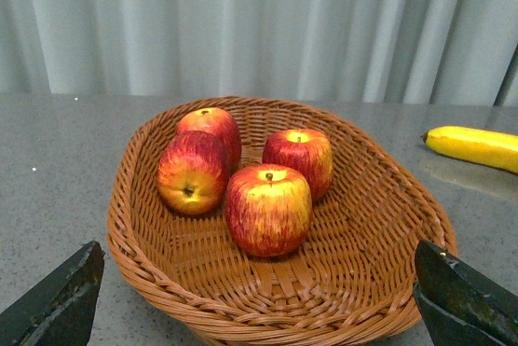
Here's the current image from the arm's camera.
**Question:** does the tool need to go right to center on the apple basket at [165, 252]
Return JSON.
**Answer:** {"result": false}

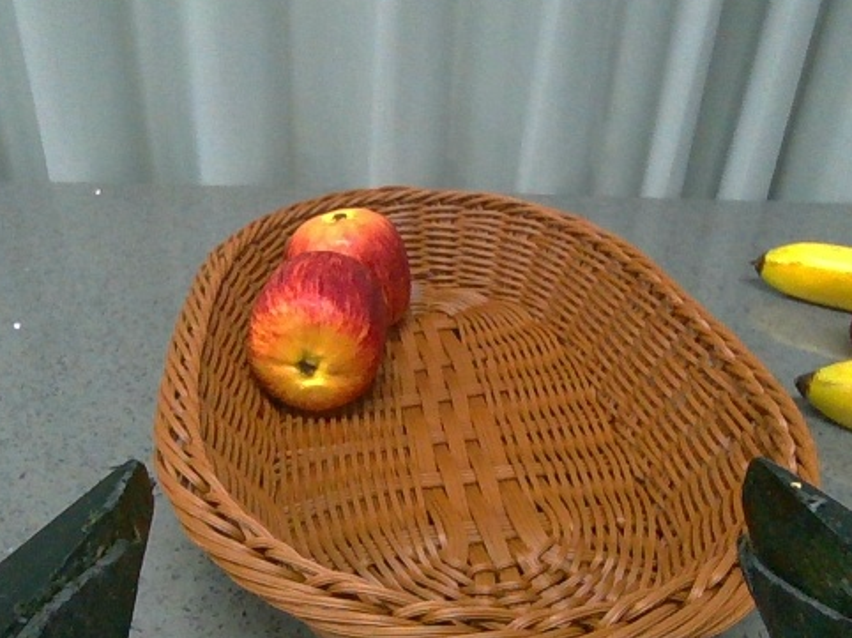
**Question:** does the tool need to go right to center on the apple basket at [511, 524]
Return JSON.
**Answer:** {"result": true}

